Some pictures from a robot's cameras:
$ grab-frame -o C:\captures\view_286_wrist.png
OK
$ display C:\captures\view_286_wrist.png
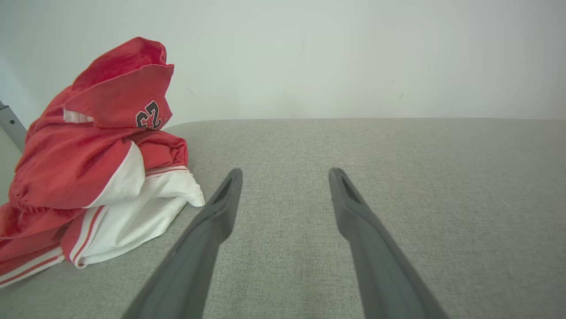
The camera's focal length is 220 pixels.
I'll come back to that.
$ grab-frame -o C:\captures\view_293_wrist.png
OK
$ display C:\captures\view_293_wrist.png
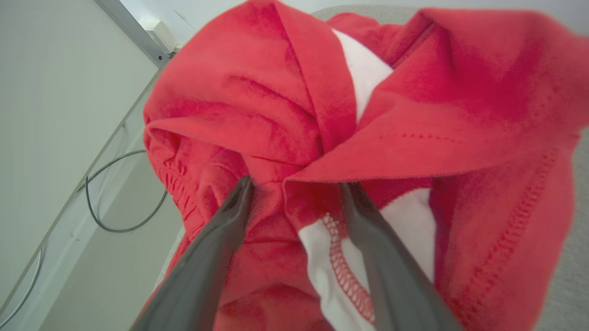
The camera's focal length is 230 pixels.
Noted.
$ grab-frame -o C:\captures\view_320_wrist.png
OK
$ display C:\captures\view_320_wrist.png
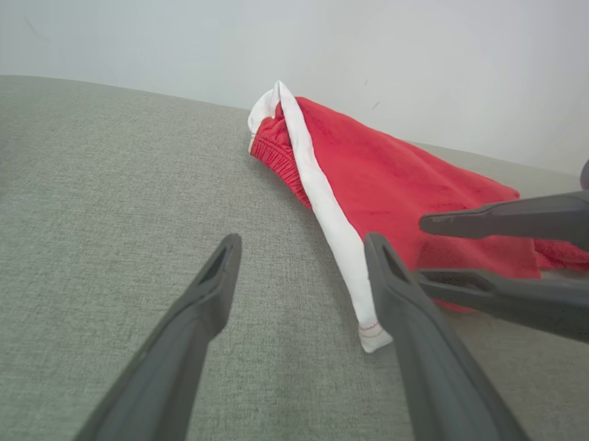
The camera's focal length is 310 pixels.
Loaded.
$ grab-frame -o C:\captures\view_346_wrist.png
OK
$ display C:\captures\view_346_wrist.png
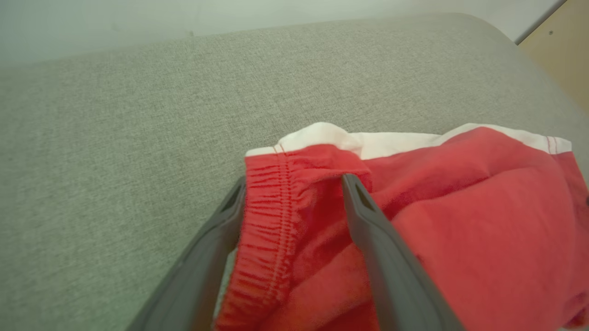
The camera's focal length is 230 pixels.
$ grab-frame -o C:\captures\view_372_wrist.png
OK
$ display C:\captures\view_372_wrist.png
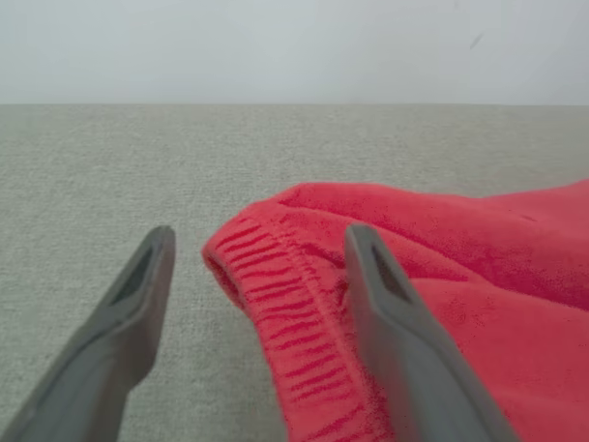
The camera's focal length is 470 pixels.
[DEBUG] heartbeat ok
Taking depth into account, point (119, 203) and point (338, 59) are 34.3 centimeters apart.
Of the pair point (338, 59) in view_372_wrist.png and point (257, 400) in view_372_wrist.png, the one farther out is point (338, 59) in view_372_wrist.png.
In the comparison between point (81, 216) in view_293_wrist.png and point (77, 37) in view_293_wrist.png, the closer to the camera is point (77, 37) in view_293_wrist.png.
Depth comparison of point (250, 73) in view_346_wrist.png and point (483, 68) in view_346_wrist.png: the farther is point (483, 68) in view_346_wrist.png.
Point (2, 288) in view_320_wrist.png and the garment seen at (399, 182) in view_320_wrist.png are 26.3 centimeters apart.
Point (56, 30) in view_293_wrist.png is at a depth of 40.8 centimeters.
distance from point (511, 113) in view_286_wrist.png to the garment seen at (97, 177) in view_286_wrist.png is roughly 92.7 centimeters
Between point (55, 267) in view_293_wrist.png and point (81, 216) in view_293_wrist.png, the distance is 14.4 centimeters.
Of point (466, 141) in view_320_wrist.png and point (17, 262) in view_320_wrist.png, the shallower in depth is point (17, 262) in view_320_wrist.png.
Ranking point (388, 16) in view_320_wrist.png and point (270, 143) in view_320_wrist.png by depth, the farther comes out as point (388, 16) in view_320_wrist.png.
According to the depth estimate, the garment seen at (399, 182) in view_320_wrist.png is 24.8 centimeters from the camera.
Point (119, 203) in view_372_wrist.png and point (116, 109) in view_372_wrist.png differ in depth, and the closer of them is point (119, 203) in view_372_wrist.png.
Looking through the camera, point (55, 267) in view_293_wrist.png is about 52.0 centimeters away.
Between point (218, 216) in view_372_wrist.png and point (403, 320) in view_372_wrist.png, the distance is 15.6 centimeters.
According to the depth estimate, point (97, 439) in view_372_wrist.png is 6.5 centimeters from the camera.
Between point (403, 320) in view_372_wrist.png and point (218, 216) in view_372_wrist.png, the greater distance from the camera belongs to point (218, 216) in view_372_wrist.png.
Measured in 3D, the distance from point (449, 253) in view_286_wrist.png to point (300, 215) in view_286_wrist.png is 14.4 centimeters.
